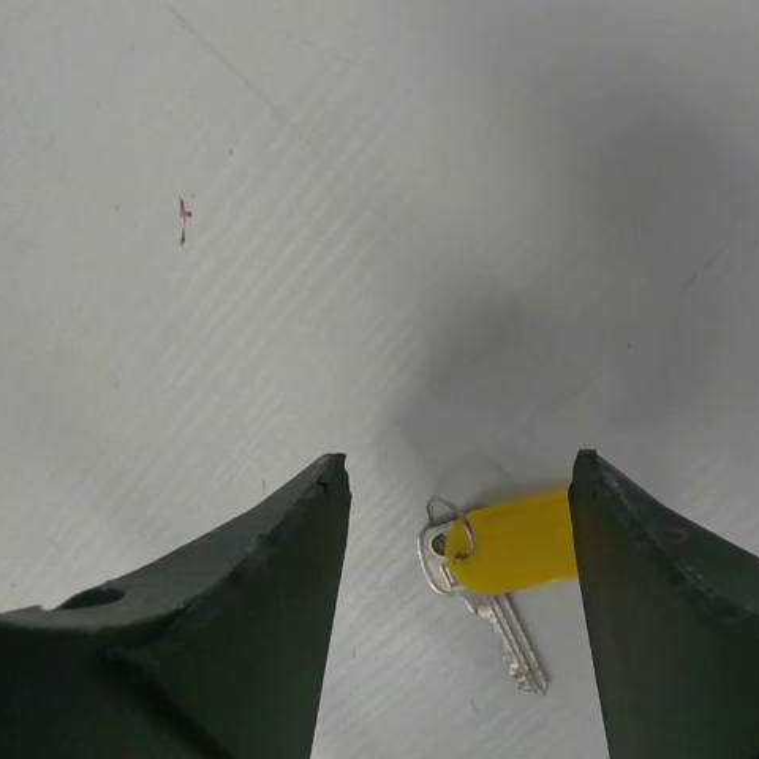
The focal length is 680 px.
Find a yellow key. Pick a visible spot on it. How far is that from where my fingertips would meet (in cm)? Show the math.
Where the fingertips would meet: pixel (458, 467), depth ≈ 14.9 cm
Yellow key: pixel (516, 554), depth ≈ 16.9 cm
Ahead = object depth − fingertip depth = 16.9 − 14.9 = 2.0 cm
Right of the fingertips ≈ 1.4 cm
Down from the fingertips ≈ 2.4 cm
Total distance = √(ahead² + right² + down²) = √(2.0² + 1.4² + 2.4²) = 3.4 cm
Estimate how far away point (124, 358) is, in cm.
18.3
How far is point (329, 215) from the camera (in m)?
0.169
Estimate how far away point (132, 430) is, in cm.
18.6
